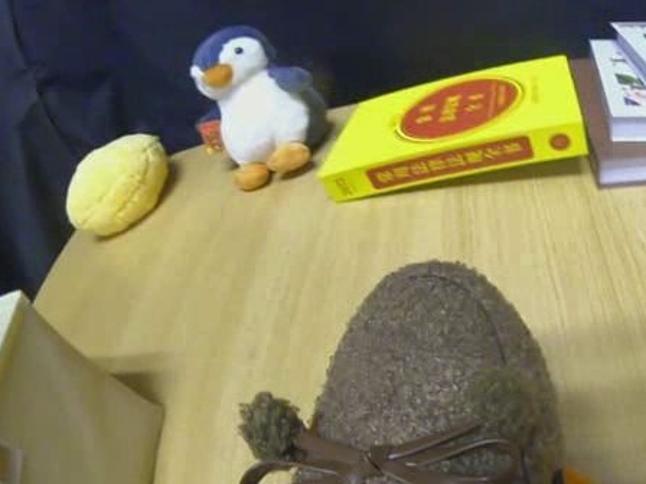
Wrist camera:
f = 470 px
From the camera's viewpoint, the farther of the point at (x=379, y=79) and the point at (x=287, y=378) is the point at (x=379, y=79).
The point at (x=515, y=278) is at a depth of 33.5 centimeters.
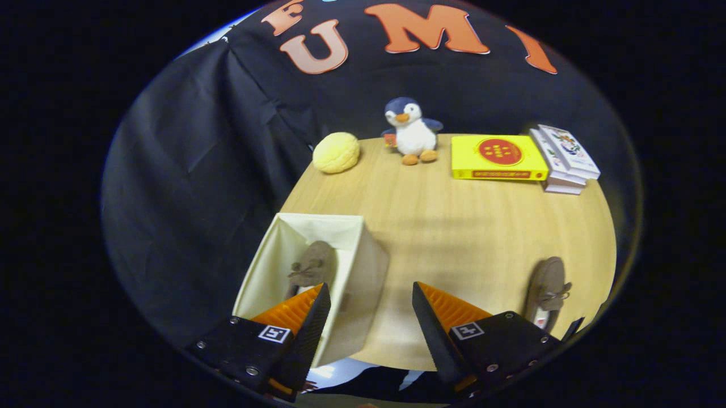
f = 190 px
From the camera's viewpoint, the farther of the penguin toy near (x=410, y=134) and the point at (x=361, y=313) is the penguin toy near (x=410, y=134).
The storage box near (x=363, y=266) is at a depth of 25.0 centimeters.
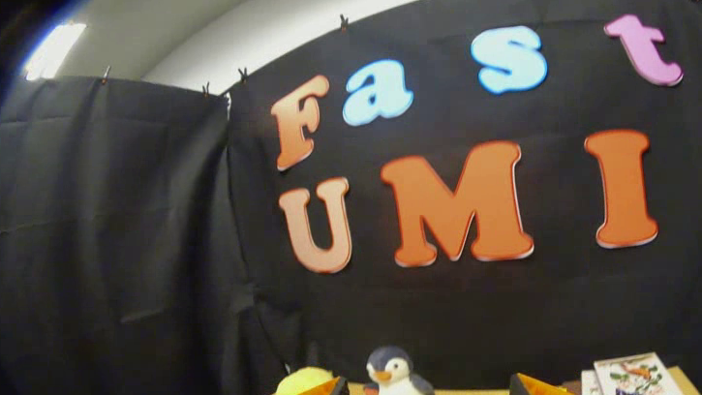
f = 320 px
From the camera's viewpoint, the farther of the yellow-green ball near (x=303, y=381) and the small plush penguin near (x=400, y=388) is the yellow-green ball.
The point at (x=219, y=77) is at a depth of 153.9 centimeters.
